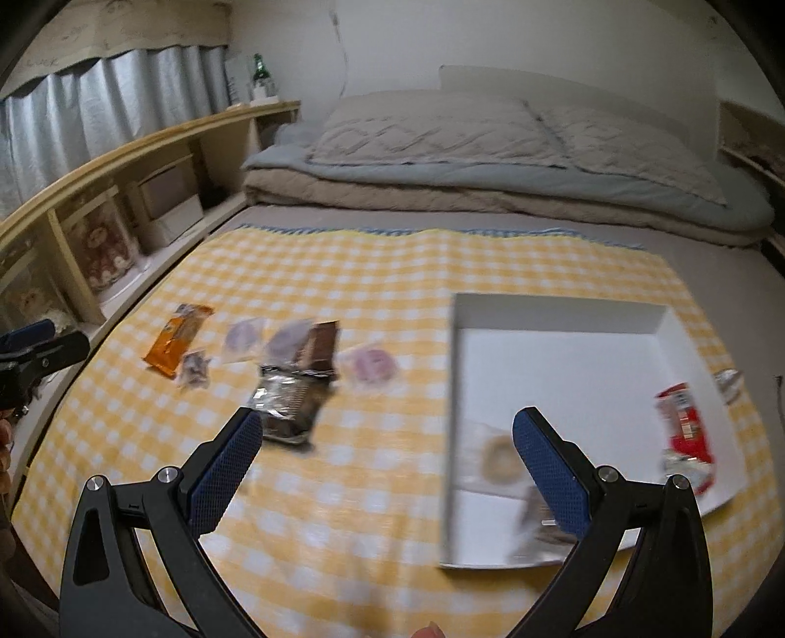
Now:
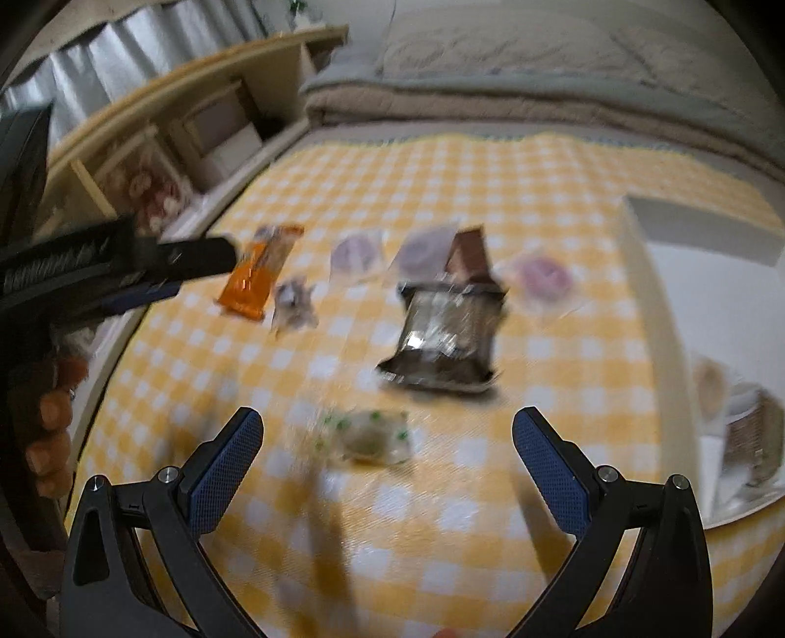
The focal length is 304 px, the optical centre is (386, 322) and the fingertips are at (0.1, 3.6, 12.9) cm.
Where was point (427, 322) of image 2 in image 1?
[267, 392]
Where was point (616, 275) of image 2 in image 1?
[439, 363]
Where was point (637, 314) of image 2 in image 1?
[446, 395]
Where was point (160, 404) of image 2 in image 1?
[99, 428]
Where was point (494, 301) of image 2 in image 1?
[319, 381]
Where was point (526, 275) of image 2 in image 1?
[358, 362]
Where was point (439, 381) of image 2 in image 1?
[269, 433]
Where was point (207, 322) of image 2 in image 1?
[137, 373]
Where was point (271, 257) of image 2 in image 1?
[186, 329]
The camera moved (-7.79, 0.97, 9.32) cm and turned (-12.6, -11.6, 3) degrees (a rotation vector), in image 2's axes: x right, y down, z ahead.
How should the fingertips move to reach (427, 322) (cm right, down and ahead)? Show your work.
Same point in image 1: (267, 392)
Lens distortion: too large to triangulate
Depth by eye: about 18.8 cm
Right of the camera = (x - centre x) * depth / focal length = (427 - 386) * 18.8 / 304 = 2.5 cm
Down from the camera = (y - centre y) * depth / focal length = (322 - 322) * 18.8 / 304 = 0.0 cm
Offset = (right, down, depth) - fingertips = (2.5, 0.0, 18.8) - (0.1, 3.6, 12.9) = (2.4, -3.6, 5.9) cm
Between the fingers? no
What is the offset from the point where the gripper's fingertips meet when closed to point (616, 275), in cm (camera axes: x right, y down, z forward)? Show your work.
Same point in image 1: (439, 363)
Lens distortion: too large to triangulate
Depth by eye: about 19.7 cm
Right of the camera: about 19.3 cm
Down from the camera: about -3.9 cm
Offset = (right, down, depth) - fingertips = (19.3, -3.9, 19.7) - (0.1, 3.6, 12.9) = (19.2, -7.5, 6.8) cm
Between the fingers? no
